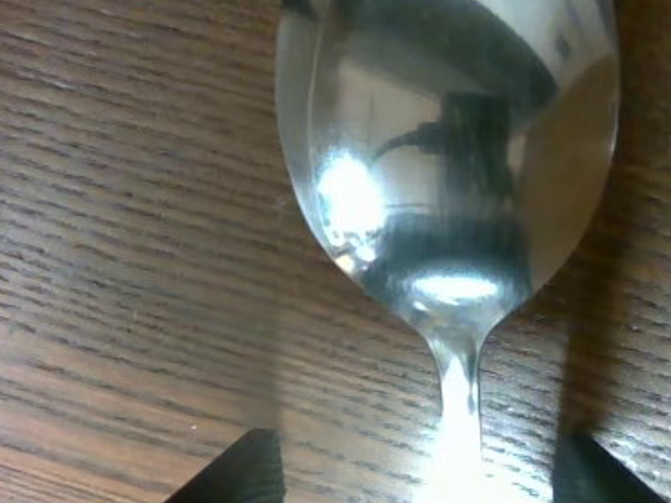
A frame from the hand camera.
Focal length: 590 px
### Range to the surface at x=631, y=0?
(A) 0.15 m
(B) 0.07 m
(B)

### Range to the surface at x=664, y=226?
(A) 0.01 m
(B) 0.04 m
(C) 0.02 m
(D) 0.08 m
(D)

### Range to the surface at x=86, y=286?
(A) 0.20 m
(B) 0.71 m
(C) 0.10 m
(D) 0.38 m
(C)

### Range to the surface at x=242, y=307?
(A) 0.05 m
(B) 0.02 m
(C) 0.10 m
(C)

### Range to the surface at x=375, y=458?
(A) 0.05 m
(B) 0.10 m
(B)

